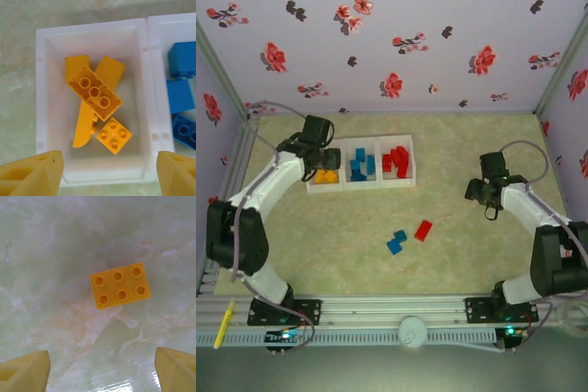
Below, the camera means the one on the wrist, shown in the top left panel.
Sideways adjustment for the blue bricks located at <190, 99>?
9.8 centimetres to the right
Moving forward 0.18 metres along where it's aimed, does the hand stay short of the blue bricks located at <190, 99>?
no
